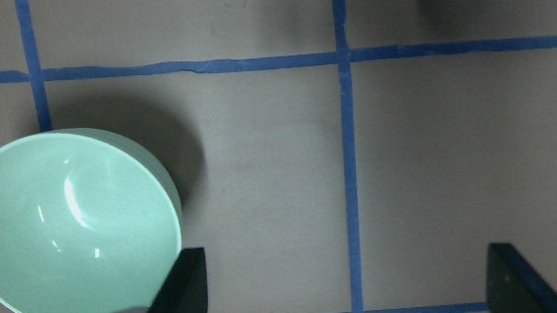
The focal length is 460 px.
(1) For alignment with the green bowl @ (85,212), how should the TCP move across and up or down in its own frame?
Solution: left 19.3 centimeters / down 6.4 centimeters
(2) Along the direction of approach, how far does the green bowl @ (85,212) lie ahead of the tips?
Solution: 20.2 centimeters
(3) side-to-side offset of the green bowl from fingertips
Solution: left 19.3 centimeters
